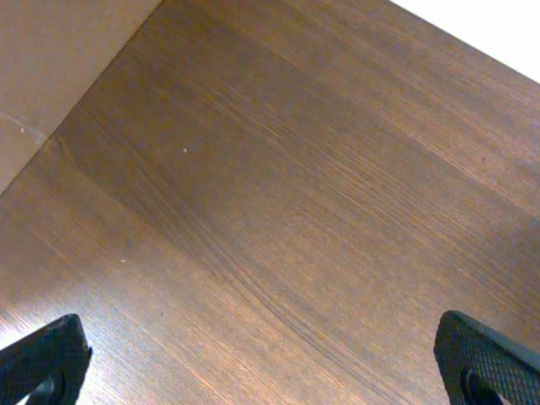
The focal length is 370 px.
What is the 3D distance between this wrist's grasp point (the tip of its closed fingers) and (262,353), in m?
0.35

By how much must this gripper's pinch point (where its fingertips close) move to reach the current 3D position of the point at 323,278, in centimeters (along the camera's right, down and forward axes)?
(6.4, 5.4, 32.9)

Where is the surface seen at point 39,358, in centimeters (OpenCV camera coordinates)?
(-4.8, 3.3, 7.5)

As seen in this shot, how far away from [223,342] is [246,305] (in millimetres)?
50

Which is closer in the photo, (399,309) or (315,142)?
(399,309)

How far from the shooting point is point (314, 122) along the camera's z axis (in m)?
0.46

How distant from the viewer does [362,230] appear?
1.414 feet

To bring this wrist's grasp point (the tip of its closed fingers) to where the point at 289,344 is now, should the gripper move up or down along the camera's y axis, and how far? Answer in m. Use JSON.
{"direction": "down", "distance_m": 0.127}

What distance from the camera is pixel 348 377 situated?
0.40 metres

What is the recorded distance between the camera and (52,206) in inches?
18.49

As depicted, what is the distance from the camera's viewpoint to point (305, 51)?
481mm

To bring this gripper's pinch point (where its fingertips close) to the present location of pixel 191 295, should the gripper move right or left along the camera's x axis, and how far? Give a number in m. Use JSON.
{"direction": "left", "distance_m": 0.091}

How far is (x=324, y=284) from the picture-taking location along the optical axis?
0.42 metres

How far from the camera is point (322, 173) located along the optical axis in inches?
17.63

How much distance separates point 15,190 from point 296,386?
0.44m

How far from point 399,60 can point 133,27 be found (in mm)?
362

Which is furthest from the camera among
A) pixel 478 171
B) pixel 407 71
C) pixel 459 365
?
pixel 407 71

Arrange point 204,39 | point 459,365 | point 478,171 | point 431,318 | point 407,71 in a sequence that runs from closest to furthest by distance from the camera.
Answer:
point 459,365, point 431,318, point 478,171, point 407,71, point 204,39

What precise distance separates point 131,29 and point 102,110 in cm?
12.0

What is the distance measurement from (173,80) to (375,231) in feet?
1.07

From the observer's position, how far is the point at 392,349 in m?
0.40

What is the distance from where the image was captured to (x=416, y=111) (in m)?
0.45

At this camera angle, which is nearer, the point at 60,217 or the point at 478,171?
the point at 478,171

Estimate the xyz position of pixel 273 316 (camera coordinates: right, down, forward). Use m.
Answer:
(0.004, 0.132, 0.421)

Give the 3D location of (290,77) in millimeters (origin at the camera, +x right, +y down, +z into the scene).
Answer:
(27, -163, 476)

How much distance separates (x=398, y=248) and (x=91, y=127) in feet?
1.39

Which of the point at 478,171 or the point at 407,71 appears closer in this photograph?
the point at 478,171
